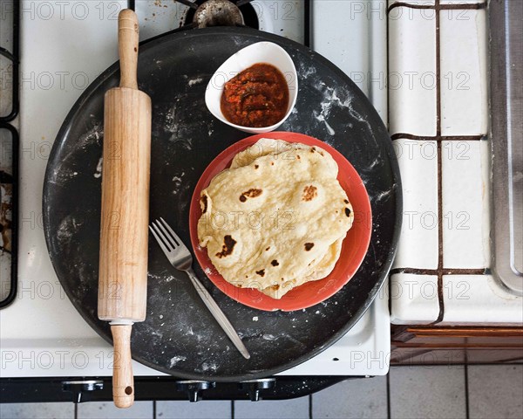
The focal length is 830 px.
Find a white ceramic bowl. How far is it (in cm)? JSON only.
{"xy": [245, 63], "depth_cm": 93.9}
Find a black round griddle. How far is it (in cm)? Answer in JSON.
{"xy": [172, 195], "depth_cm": 96.2}
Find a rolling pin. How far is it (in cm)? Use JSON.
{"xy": [125, 209], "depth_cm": 90.8}
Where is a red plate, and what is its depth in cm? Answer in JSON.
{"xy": [348, 247], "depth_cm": 92.8}
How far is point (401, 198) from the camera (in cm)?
95.6
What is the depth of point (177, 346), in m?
0.945
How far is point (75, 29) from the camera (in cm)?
99.7
